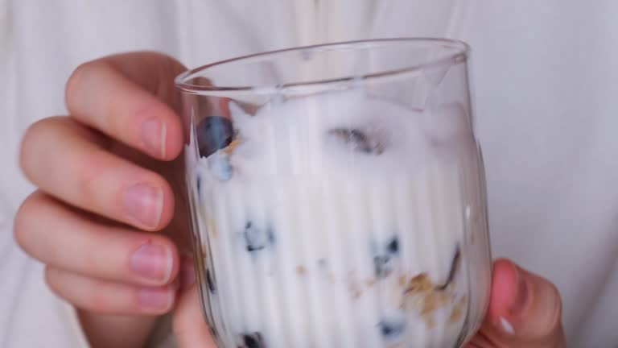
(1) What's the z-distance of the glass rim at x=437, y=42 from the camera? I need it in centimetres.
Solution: approx. 24.5cm
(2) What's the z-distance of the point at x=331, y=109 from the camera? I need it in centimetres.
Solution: approx. 22.0cm
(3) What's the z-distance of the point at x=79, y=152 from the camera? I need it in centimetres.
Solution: approx. 28.3cm
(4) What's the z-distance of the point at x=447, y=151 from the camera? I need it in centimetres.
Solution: approx. 23.0cm
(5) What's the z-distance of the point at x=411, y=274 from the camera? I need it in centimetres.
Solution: approx. 22.8cm
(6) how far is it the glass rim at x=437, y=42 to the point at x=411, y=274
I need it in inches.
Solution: approx. 2.5in
